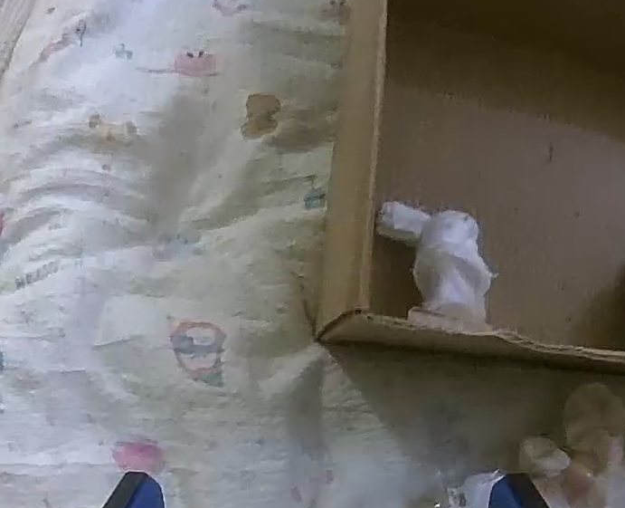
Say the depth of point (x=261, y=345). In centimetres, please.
Approximately 21.1 centimetres.
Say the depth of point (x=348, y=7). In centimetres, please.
Approximately 34.9 centimetres.
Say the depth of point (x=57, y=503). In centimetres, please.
Approximately 17.6 centimetres.
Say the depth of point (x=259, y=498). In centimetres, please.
Approximately 18.2 centimetres.
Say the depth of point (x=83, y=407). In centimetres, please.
Approximately 19.5 centimetres.
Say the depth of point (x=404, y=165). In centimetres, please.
Approximately 26.1 centimetres.
